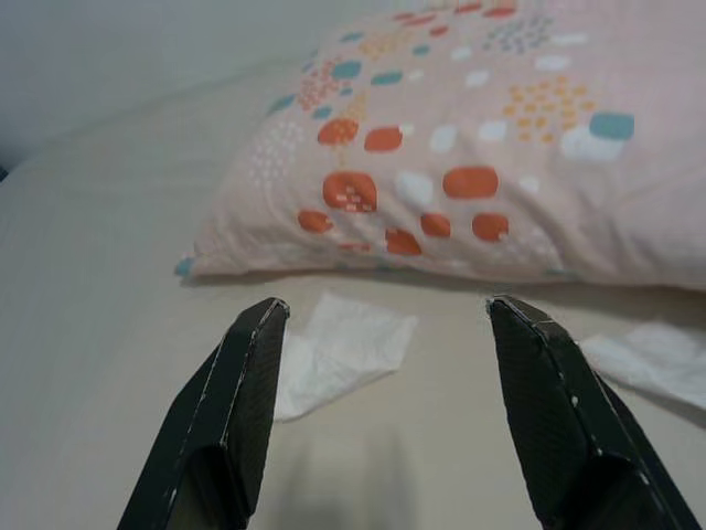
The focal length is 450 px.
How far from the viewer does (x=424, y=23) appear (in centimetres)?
43.6

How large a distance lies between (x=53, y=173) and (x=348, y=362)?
75.9cm

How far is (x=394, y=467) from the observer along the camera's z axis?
1.004 ft

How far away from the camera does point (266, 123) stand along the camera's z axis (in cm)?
42.3

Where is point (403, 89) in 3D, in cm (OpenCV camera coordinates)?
(3.7, -14.4, 36.8)

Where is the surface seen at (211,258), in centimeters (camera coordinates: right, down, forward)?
(-14.4, -0.6, 43.9)

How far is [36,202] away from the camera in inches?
30.52

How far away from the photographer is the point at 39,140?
89.3cm

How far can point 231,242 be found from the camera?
41.9 centimetres

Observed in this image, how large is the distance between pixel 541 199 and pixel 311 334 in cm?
21.4

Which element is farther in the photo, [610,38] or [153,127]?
[153,127]

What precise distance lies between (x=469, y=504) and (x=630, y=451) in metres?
0.251

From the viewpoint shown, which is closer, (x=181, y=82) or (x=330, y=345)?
(x=330, y=345)

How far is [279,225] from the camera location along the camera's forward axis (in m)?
0.381

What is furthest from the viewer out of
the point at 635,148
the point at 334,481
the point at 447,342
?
the point at 447,342

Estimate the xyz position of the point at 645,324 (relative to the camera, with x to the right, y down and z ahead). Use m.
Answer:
(0.208, 0.043, 0.325)

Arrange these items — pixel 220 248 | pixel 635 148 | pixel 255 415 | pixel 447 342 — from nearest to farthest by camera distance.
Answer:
pixel 255 415, pixel 635 148, pixel 447 342, pixel 220 248

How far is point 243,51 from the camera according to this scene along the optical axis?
2.720 ft

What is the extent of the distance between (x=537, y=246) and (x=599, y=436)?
0.834 feet

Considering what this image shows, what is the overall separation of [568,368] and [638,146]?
25.7 centimetres

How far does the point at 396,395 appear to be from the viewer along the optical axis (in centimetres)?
33.9

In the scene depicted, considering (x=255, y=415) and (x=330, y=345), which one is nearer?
(x=255, y=415)

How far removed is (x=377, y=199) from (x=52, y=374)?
0.403m
